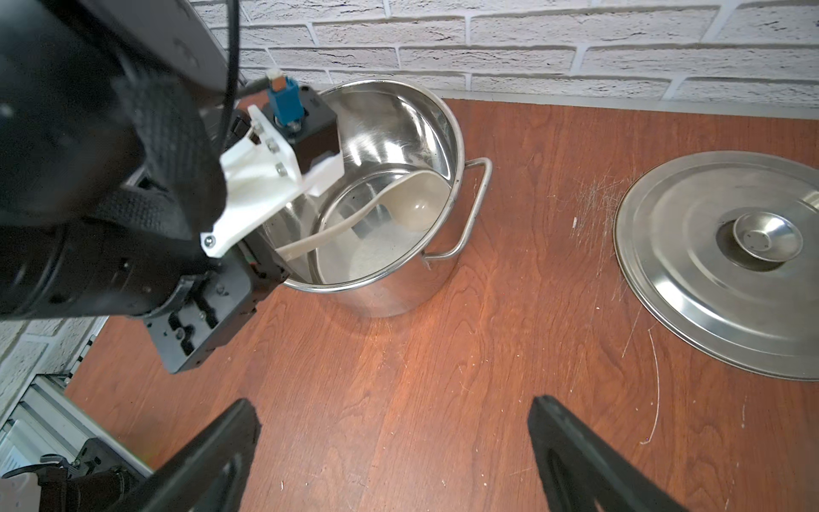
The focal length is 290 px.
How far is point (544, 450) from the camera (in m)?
0.093
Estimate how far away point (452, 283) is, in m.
0.410
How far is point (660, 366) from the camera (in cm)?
32.4
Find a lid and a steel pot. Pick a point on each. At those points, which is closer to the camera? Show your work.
Lid: at (718, 222), depth ≈ 34.4 cm
Steel pot: at (390, 280), depth ≈ 27.4 cm
Comparison: 27.4 < 34.4
Closer: steel pot
